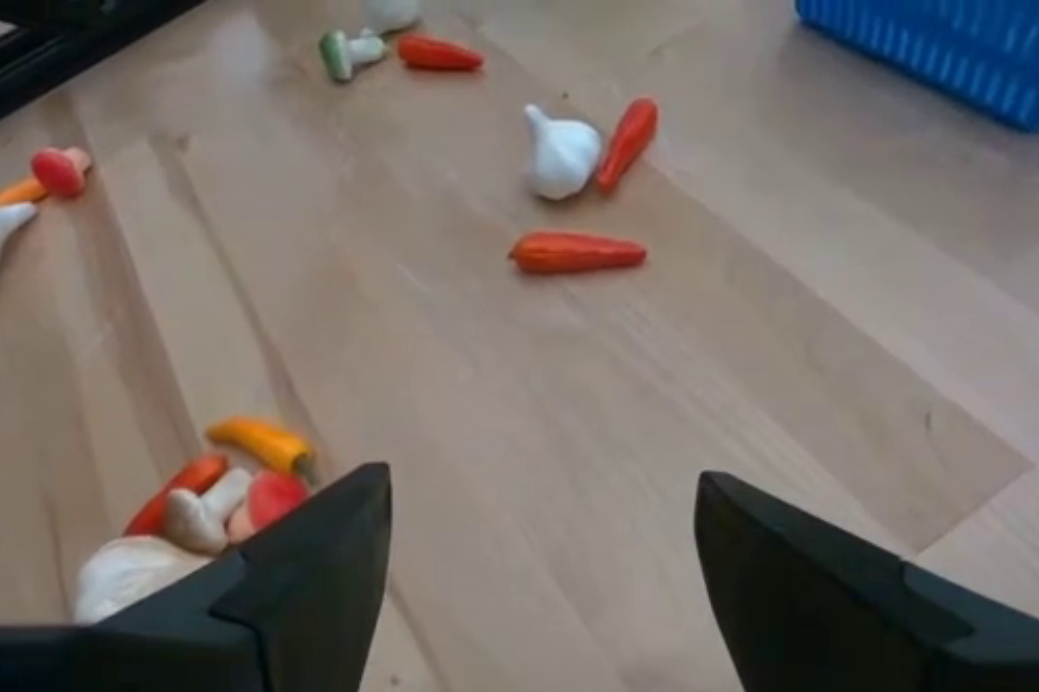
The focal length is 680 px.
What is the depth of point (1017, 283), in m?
0.23
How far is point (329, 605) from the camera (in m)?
0.07
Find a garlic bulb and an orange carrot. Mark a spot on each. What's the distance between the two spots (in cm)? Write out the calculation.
Garlic bulb: pixel (564, 158), depth ≈ 28.9 cm
Orange carrot: pixel (638, 123), depth ≈ 30.6 cm
Gap across the image ≈ 4.2 cm
Depth gap = 30.6 - 28.9 = 1.7 cm
Total distance = √(gap across the image² + depth gap²) = √(4.2² + 1.7²) = 4.5 cm
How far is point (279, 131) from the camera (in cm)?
39.1
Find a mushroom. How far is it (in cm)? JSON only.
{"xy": [57, 165], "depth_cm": 39.7}
